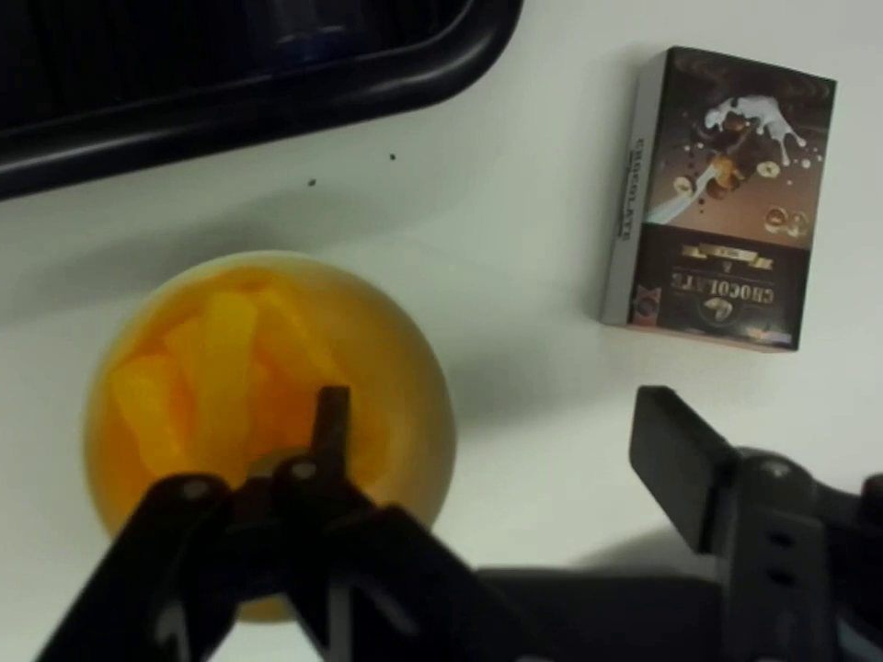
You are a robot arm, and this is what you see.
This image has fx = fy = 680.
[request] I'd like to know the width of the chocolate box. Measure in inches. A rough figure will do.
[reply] 2 inches
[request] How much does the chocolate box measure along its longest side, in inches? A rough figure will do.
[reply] 3 inches
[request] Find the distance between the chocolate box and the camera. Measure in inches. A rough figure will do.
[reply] 7 inches
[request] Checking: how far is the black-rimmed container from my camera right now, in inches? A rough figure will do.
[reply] 6 inches
